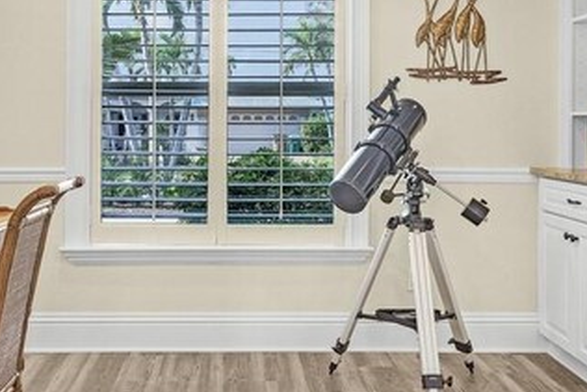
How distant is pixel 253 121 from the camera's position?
12.7ft

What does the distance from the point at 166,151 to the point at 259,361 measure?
120 centimetres

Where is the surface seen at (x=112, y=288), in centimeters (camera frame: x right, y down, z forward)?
(-99, 50, 386)

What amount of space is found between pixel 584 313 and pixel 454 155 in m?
1.01

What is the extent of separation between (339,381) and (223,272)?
846 mm

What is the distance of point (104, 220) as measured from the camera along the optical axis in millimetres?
3869

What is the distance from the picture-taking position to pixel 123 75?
12.4ft

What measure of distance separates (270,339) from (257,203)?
731mm

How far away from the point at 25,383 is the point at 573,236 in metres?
2.69

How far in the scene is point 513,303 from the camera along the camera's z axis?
409 centimetres

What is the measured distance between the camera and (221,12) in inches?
150

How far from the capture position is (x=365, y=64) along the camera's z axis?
12.6ft

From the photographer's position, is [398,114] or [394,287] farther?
[394,287]

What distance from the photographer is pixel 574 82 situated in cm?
393

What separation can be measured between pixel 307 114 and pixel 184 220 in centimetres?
89

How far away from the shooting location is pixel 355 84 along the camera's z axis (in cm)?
386

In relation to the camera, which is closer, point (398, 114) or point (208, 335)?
point (398, 114)

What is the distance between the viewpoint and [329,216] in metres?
3.95

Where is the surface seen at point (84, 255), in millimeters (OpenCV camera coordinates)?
(-1134, 322, 3798)

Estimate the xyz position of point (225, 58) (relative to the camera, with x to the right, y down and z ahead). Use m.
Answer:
(-0.37, -0.75, 3.83)

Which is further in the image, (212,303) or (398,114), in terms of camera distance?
(212,303)
